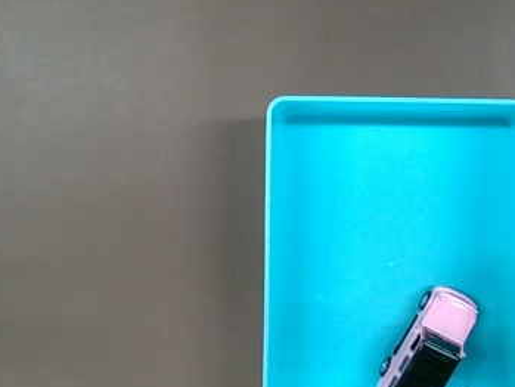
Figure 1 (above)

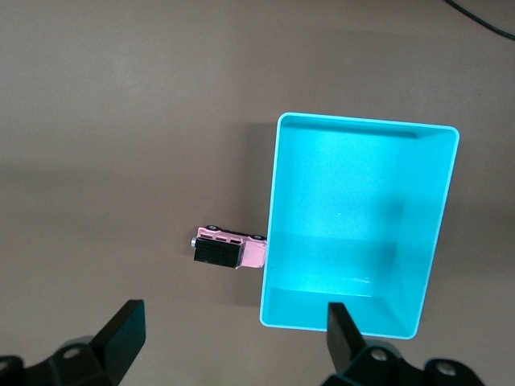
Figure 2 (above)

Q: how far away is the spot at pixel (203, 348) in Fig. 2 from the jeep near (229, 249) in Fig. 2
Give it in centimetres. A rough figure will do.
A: 24
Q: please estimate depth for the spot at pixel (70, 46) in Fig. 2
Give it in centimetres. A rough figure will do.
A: 49
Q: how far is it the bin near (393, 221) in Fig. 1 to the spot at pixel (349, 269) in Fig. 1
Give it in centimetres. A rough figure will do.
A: 7
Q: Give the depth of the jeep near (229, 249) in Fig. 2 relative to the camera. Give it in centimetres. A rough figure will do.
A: 51
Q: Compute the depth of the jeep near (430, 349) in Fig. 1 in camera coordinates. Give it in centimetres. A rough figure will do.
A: 51
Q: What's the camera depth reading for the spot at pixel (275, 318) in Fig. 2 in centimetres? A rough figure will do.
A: 50
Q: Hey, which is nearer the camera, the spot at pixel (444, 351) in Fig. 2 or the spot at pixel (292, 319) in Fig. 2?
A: spot at pixel (292, 319) in Fig. 2
